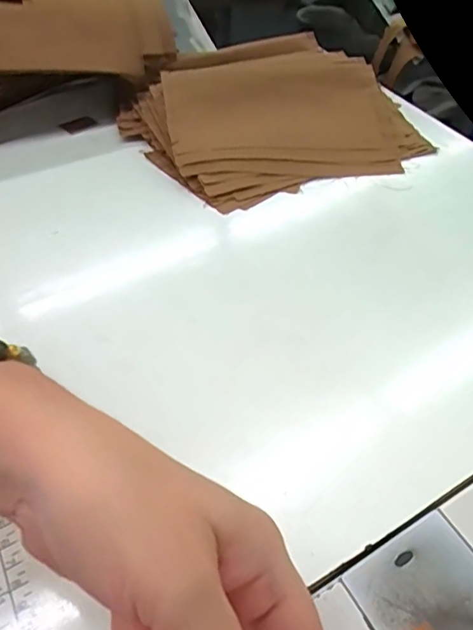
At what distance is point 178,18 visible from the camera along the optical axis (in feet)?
2.498

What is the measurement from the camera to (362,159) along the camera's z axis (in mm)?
461

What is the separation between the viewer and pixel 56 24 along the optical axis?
479 mm

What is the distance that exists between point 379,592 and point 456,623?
3.5cm

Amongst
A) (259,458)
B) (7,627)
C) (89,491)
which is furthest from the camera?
(259,458)

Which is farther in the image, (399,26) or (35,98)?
(399,26)

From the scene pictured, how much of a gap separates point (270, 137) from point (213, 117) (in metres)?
0.053

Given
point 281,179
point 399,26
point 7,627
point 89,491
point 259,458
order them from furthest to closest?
1. point 399,26
2. point 259,458
3. point 281,179
4. point 7,627
5. point 89,491

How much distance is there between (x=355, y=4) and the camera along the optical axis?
0.930 m

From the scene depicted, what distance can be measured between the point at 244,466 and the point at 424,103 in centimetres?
106.1

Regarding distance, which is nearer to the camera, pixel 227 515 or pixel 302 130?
pixel 227 515

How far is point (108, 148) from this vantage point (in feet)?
1.523

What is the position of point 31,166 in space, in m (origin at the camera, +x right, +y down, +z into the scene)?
(-0.175, -0.127, 0.433)

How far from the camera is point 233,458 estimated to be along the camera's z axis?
1.834 feet

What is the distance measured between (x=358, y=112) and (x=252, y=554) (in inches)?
16.47

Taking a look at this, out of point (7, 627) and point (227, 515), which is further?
point (7, 627)

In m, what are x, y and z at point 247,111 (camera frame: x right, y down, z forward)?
(0.010, -0.184, 0.458)

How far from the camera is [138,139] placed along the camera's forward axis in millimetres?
469

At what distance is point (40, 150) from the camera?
448mm

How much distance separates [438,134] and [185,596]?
500mm

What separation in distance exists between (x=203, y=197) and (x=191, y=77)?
5.37 inches

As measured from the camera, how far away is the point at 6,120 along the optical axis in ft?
1.511

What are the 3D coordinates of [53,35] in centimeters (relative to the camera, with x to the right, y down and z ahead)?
(-18.1, -27.6, 50.0)
